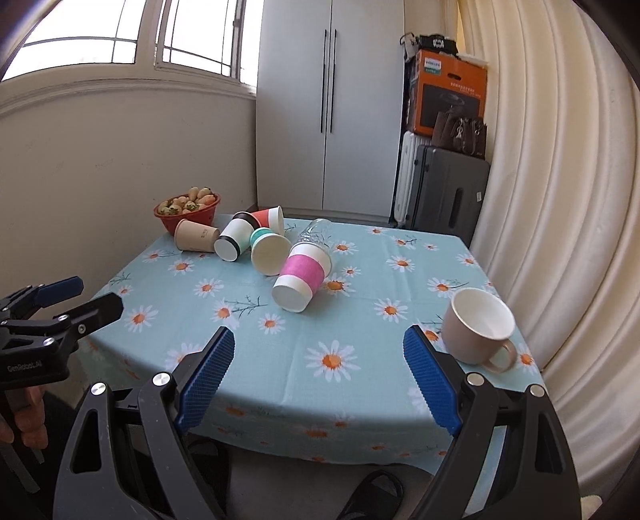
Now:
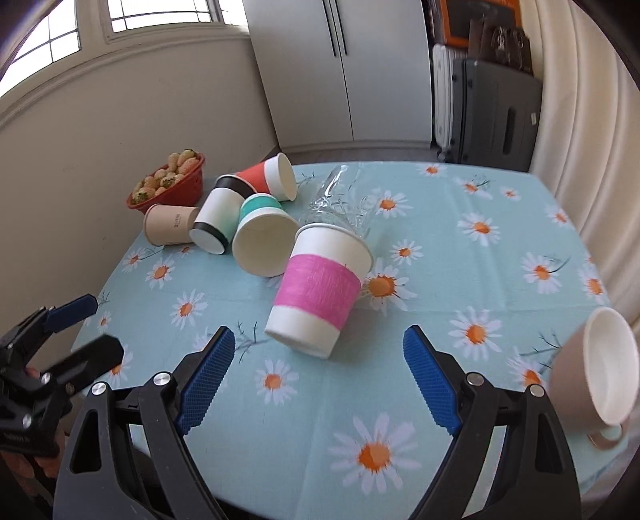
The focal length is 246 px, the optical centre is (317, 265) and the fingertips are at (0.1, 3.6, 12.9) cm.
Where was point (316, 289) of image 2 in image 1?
[304, 269]
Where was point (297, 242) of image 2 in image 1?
[292, 251]
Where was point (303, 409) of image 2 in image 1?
[288, 337]
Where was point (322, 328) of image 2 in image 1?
[305, 288]
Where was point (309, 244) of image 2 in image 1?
[301, 250]
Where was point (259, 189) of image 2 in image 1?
[263, 225]
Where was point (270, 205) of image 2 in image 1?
[274, 233]
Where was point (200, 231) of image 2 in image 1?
[225, 241]
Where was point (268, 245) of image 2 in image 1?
[271, 255]
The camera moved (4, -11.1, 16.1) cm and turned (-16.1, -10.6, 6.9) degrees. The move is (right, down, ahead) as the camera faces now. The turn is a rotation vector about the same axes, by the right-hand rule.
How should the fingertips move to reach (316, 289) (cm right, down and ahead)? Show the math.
In image 1: (304, 269)
Lens distortion: small
Corrected for the turn = (304, 269) rotated by (16.1, 10.6, -6.9) degrees = (347, 197)
Disparity in y = 197 − 289 = -92 px
Pixels from centre = 197 − 265 = -68 px
Depth = (focal length × move down − pixels from centre × move ahead) ÷ disparity = (246 × (-11.1) − (-68) × 16.1) ÷ (-92) = (-2730.6 − (-1094.8)) ÷ (-92) = -1635.8 ÷ (-92) = 17.8 cm
Right of the camera = (x − centre x) × depth ÷ focal length = (316 − 317) × 17.8 ÷ 246 = -0.1 cm
Down from the camera = (y − centre y) × depth ÷ focal length = (289 − 265) × 17.8 ÷ 246 = 1.7 cm
From the fingertips = (right, down, depth) − fingertips = (-0.1, 1.7, 17.8) − (0.1, 3.6, 12.9) = (-0.2, -1.9, 4.9) cm
Is that point where the fingertips would close? no
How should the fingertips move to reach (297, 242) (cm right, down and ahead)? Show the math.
In image 1: (292, 251)
Lens distortion: small
Corrected for the turn = (292, 251) rotated by (16.1, 10.6, -6.9) degrees = (332, 179)
Disparity in y = 179 − 242 = -63 px
Pixels from centre = 179 − 265 = -86 px
Depth = (focal length × move down − pixels from centre × move ahead) ÷ disparity = (246 × (-11.1) − (-86) × 16.1) ÷ (-63) = (-2730.6 − (-1384.6)) ÷ (-63) = -1346 ÷ (-63) = 21.4 cm
Right of the camera = (x − centre x) × depth ÷ focal length = (297 − 317) × 21.4 ÷ 246 = -1.7 cm
Down from the camera = (y − centre y) × depth ÷ focal length = (242 − 265) × 21.4 ÷ 246 = -2.0 cm
From the fingertips = (right, down, depth) − fingertips = (-1.7, -2.0, 21.4) − (0.1, 3.6, 12.9) = (-1.8, -5.6, 8.5) cm
Is that point where the fingertips would close? no
